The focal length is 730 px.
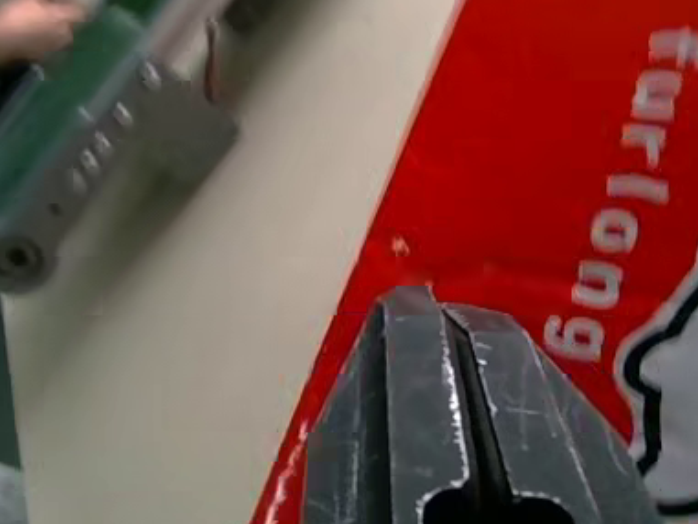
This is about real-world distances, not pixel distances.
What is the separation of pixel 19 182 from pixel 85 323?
71 millimetres

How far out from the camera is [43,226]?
35.5 centimetres

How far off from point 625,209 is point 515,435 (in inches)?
2.83

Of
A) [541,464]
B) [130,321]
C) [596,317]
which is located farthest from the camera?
[130,321]

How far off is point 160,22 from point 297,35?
6.5cm

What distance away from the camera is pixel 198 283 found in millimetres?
303

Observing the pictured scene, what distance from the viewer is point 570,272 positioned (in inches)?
4.95

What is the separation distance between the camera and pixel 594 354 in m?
0.123

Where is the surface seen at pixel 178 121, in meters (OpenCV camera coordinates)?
(-0.083, -0.068, 0.363)

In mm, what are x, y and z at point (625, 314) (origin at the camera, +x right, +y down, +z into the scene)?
(48, 9, 122)

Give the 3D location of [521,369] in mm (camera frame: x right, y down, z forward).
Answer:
(18, 11, 74)

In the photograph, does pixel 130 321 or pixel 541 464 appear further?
pixel 130 321

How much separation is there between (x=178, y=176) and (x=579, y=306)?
10.61 inches

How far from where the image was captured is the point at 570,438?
66mm

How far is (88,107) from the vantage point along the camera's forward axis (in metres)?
0.344

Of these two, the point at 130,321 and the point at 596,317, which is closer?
the point at 596,317

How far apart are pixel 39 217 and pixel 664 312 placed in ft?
1.005

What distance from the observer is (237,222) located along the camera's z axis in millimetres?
309

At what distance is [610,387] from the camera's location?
12.1 centimetres

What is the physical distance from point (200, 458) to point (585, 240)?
16.6cm

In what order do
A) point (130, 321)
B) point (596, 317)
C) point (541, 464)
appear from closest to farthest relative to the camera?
point (541, 464), point (596, 317), point (130, 321)

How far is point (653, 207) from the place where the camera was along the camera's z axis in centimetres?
12.4
